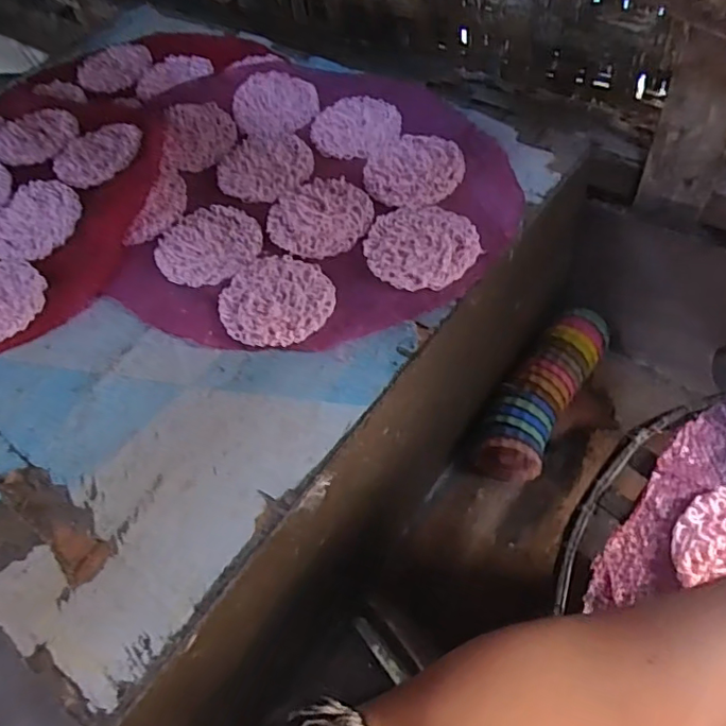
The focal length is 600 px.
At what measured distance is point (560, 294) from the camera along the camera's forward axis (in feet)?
1.93

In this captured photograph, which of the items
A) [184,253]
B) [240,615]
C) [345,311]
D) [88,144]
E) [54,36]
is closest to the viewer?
[240,615]

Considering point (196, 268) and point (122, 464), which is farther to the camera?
point (196, 268)

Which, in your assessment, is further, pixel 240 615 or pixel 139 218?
pixel 139 218

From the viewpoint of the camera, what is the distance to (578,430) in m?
0.60

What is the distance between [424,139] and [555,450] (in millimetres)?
319

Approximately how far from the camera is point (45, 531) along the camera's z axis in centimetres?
34.9

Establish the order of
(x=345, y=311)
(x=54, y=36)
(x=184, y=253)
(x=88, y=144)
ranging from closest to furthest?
1. (x=345, y=311)
2. (x=184, y=253)
3. (x=88, y=144)
4. (x=54, y=36)

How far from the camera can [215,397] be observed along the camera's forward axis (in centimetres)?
39.4

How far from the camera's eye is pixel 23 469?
37.6 centimetres

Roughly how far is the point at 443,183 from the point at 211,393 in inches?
9.46

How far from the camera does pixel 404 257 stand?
0.43 m

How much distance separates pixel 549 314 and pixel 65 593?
472 millimetres

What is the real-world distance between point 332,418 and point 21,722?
122.0cm

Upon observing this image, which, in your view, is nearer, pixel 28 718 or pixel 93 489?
pixel 93 489

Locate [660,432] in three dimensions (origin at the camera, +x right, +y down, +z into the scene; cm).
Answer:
(18.3, 4.3, 36.7)

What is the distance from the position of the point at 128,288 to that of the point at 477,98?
1.480 ft

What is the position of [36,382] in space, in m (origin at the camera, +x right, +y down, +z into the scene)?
(-0.227, 0.014, 0.415)

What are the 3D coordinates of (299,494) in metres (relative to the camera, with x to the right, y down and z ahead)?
(-0.036, 0.076, 0.344)

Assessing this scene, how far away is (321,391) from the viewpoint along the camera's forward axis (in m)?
0.39

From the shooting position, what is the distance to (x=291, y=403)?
38.4cm

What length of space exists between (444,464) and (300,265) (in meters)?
0.26

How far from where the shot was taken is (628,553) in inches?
13.16
